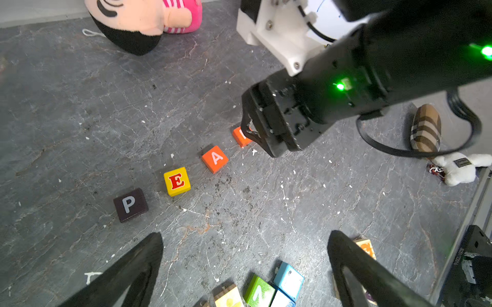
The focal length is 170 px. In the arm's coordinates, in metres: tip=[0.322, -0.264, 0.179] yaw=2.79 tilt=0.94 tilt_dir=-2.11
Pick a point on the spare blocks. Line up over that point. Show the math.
Spare blocks: pixel (260, 292)
Going straight down, the gripper lands at: (216, 238)
Offset right in the picture ≈ 0.058 m
Offset up in the picture ≈ -0.059 m
Picture right, in the arm's axes = (cos(yaw), sin(yaw)) = (cos(2.79), sin(2.79)) = (-0.939, 0.344)
Picture up, in the arm's axes = (-sin(yaw), cos(yaw)) = (-0.344, -0.939)
Move = offset right × picture right + offset up × picture up = 0.058 × (-0.939, 0.344) + (-0.059) × (-0.344, -0.939) = (-0.034, 0.075) m
New position = tip + move = (0.322, -0.264) + (-0.034, 0.075) = (0.288, -0.189) m
Distance to move = √((-0.034)² + 0.075²) = 0.082 m
Lined up to begin with (within 0.02 m)? 0.082 ≥ 0.02, so no
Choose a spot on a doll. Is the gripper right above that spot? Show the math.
Doll: pixel (144, 21)
Going straight down, the gripper lands at: (216, 238)
Offset right in the picture ≈ -0.136 m
Offset up in the picture ≈ 0.277 m
Picture right, in the arm's axes = (cos(yaw), sin(yaw)) = (cos(2.79), sin(2.79)) = (-0.939, 0.344)
Picture up, in the arm's axes = (-sin(yaw), cos(yaw)) = (-0.344, -0.939)
Move = offset right × picture right + offset up × picture up = -0.136 × (-0.939, 0.344) + 0.277 × (-0.344, -0.939) = (0.032, -0.307) m
New position = tip + move = (0.322, -0.264) + (0.032, -0.307) = (0.354, -0.571) m
Distance to move = √(0.032² + (-0.307)²) = 0.309 m
Lined up (within 0.02 m)? 0.309 ≥ 0.02, so no
